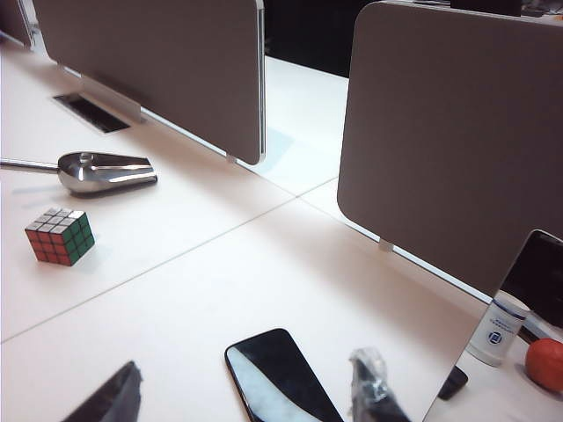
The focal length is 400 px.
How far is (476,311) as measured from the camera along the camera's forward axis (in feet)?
1.747

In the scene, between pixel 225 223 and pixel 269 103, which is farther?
pixel 269 103

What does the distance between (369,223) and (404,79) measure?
8.98 inches

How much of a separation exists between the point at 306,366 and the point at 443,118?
32.6 cm

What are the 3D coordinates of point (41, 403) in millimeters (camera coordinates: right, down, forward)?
(-251, 198, 409)

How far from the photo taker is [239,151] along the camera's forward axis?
81.9 centimetres

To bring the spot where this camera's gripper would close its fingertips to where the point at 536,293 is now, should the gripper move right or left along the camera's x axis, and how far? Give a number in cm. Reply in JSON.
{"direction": "right", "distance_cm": 20.1}

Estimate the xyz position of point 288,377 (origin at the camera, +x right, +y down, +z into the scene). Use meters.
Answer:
(0.003, 0.180, 0.431)

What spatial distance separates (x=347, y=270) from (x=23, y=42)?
1821mm

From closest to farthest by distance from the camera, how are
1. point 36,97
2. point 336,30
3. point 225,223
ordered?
1. point 225,223
2. point 36,97
3. point 336,30

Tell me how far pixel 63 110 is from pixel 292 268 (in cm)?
88.0

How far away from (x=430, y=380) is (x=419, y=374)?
0.043 feet

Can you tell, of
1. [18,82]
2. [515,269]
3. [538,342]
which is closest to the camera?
[515,269]

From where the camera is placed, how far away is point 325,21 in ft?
5.969

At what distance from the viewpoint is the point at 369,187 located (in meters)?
0.599

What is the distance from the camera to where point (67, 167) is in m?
0.713

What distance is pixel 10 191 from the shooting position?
74.5cm

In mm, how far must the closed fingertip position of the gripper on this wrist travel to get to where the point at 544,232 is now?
290

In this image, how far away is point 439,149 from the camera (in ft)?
1.619

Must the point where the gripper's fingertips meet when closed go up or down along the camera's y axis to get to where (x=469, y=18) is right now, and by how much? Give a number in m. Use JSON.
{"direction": "up", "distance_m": 0.233}

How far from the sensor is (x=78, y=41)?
1.171 m

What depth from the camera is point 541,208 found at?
435mm

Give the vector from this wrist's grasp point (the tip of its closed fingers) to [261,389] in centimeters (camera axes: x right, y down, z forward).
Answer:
(-1.7, 15.0, 32.4)

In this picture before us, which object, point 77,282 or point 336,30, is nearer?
point 77,282

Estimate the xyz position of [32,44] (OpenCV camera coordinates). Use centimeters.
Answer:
(-104.7, -68.1, 164.8)

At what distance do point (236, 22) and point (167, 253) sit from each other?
1.302ft

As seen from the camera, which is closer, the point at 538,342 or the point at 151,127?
the point at 538,342
